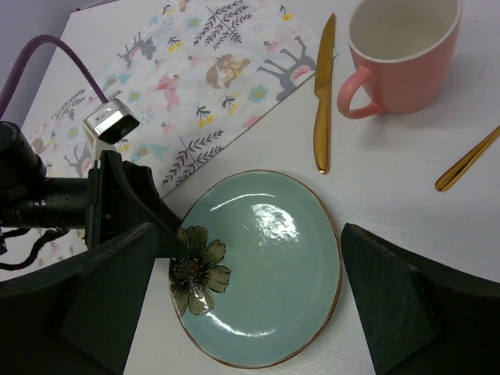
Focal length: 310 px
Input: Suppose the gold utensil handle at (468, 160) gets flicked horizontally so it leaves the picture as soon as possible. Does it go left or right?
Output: Right
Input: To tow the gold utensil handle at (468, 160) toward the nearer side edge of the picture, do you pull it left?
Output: No
